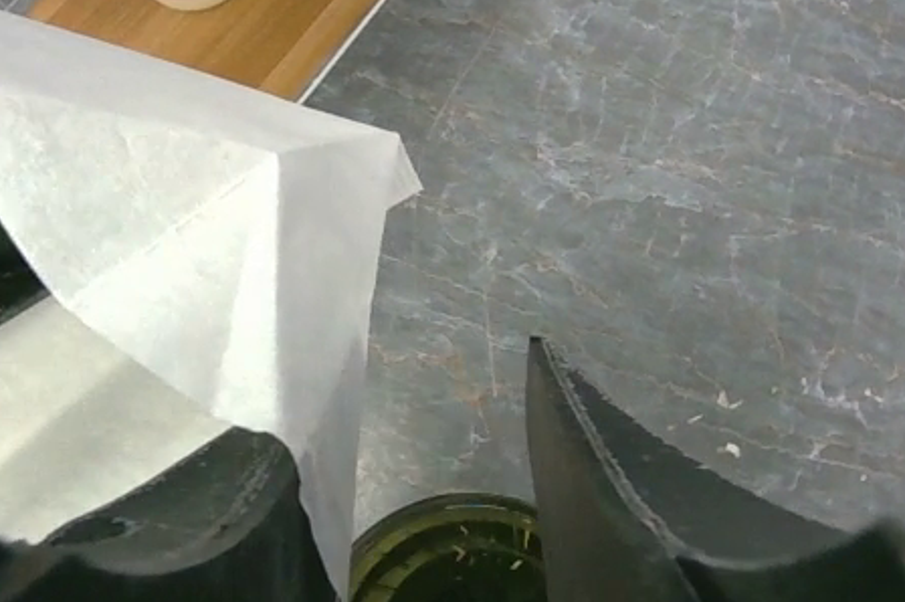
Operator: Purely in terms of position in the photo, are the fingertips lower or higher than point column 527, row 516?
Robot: higher
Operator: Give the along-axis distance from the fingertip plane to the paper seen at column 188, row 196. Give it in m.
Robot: 0.009 m
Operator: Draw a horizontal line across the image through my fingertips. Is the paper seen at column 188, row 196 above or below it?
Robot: above
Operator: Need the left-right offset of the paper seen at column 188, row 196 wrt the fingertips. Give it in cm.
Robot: 3.7 cm to the left
